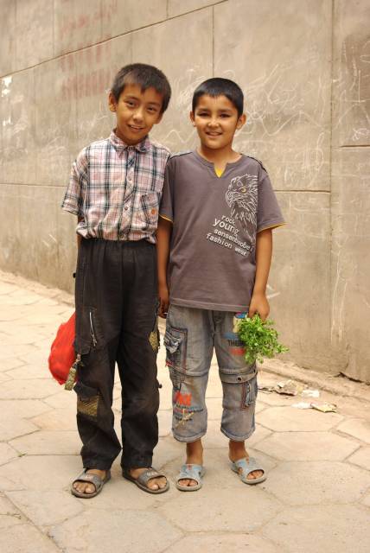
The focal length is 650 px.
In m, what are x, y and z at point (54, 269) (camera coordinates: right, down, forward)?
(-1.45, -0.08, 7.26)

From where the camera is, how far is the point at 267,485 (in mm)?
2912

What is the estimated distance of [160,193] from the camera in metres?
2.80

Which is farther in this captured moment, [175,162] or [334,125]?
[334,125]

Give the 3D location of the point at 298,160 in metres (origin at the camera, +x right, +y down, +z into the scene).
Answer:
(0.75, -0.77, 4.31)

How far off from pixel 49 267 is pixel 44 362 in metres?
2.70

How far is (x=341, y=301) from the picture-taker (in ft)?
13.6

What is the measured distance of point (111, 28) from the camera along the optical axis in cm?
597

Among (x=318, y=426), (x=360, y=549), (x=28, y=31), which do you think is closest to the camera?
(x=360, y=549)

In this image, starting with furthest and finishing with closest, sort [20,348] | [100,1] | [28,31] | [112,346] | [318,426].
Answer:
[28,31], [100,1], [20,348], [318,426], [112,346]

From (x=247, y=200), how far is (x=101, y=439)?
4.04ft

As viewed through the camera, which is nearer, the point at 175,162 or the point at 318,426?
the point at 175,162

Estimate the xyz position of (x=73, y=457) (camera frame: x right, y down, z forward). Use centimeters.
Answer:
(-55, 89, 320)

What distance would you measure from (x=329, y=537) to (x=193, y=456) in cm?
74

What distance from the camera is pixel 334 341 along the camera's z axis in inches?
167

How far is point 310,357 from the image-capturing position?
4.41 meters

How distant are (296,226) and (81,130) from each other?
3.06 metres

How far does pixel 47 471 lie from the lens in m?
3.03

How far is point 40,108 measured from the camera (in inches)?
289

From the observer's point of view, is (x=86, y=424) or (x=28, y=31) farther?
(x=28, y=31)

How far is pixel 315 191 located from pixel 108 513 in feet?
8.15

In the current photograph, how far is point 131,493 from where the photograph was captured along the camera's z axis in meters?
2.81

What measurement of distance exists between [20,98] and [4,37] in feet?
2.73
